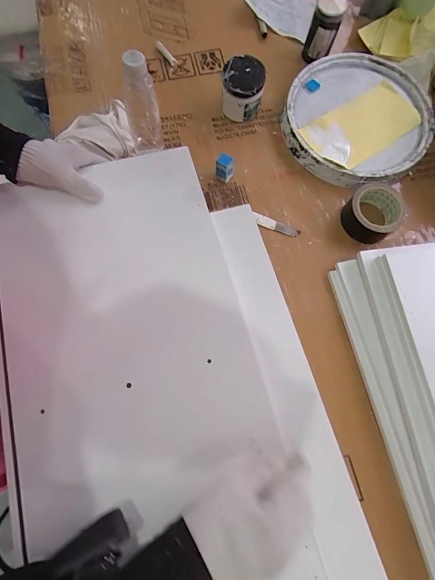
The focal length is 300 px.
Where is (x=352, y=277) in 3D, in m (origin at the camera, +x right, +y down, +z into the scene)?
(0.233, -0.022, 0.523)

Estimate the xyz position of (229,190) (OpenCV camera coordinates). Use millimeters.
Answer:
(24, -191, 584)

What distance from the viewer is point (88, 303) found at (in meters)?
0.368

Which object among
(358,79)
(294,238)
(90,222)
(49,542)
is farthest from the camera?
(358,79)

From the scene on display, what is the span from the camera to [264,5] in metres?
0.687

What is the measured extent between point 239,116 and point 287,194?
192mm

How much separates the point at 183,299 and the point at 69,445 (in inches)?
7.90

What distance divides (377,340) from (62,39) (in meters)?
0.928

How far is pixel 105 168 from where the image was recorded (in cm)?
42.1

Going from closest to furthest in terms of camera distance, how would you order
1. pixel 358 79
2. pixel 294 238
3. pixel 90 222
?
pixel 90 222
pixel 294 238
pixel 358 79

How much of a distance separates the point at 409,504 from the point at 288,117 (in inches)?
27.12

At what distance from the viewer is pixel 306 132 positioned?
593mm

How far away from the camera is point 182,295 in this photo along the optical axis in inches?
14.94

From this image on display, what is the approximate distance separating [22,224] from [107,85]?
416 mm

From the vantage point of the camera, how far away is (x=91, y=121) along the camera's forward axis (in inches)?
22.71

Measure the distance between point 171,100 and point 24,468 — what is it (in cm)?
78.0

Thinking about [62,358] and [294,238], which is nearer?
[62,358]

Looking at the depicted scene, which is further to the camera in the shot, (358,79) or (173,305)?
(358,79)

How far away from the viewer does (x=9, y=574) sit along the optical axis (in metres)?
0.268

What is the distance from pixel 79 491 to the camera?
1.029ft

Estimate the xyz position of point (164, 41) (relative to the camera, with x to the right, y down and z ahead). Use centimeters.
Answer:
(-12.0, -56.3, 68.7)

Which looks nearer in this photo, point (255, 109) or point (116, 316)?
point (116, 316)

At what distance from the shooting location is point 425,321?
59.5cm
